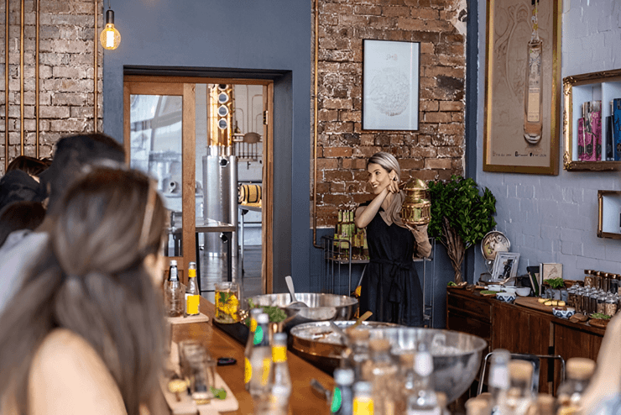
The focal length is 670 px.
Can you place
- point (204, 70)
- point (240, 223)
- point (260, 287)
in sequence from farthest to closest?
1. point (240, 223)
2. point (260, 287)
3. point (204, 70)

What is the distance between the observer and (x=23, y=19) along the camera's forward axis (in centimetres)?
452

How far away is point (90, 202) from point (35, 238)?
750mm

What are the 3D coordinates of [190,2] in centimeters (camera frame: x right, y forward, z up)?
(-85, 474, 146)

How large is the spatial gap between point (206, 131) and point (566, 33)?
32.7 feet

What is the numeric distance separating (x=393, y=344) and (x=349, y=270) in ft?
10.2

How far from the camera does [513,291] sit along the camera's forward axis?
14.7 ft

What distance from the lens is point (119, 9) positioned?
4602mm

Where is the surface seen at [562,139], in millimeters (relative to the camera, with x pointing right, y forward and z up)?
(1687, 4449, 457)

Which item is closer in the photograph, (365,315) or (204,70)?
(365,315)

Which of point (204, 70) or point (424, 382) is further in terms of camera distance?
point (204, 70)

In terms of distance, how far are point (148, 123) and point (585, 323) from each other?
11.4 ft

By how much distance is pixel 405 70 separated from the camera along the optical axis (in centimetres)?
523

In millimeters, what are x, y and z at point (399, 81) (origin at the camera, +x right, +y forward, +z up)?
(702, 5223, 985)

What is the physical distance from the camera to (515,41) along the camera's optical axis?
489 cm

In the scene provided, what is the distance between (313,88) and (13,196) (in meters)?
2.75

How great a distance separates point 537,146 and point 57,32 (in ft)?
11.2

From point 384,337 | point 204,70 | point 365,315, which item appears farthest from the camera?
point 204,70

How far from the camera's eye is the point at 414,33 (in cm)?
524

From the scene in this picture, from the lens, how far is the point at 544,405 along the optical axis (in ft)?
3.94

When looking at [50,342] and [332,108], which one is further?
[332,108]

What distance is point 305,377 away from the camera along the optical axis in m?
2.12

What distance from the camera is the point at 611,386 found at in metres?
1.43
